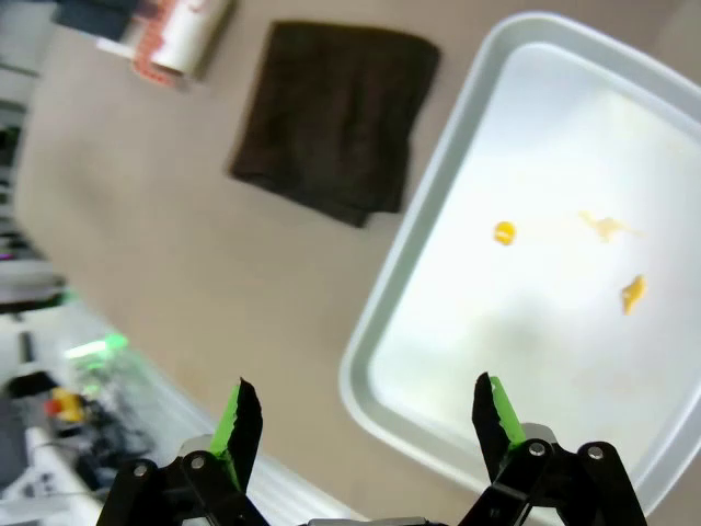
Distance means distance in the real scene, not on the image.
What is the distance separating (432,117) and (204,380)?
13.60 inches

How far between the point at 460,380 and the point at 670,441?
0.199 meters

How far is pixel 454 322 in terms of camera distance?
30.0cm

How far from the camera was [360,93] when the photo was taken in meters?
0.309

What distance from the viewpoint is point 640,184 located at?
24.1 centimetres

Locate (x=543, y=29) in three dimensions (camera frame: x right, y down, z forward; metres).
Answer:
(0.149, -0.186, 0.243)

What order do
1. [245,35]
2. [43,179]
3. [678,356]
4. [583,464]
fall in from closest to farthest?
[583,464] < [678,356] < [245,35] < [43,179]

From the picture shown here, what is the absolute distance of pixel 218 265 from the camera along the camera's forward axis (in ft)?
1.264

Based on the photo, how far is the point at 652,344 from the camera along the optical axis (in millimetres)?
241

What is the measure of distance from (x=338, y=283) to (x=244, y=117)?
0.608 ft

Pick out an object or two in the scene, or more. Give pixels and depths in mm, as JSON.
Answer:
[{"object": "tray", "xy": [372, 361], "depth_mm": 319}]

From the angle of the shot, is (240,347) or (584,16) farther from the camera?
(240,347)

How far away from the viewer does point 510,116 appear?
27.4 centimetres

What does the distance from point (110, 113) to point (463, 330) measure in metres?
0.515

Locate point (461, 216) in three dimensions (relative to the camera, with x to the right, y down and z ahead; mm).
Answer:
(84, -41, 293)

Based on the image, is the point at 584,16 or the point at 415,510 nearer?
the point at 584,16

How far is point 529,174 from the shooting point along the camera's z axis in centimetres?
27.3

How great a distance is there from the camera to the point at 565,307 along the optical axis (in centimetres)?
26.8
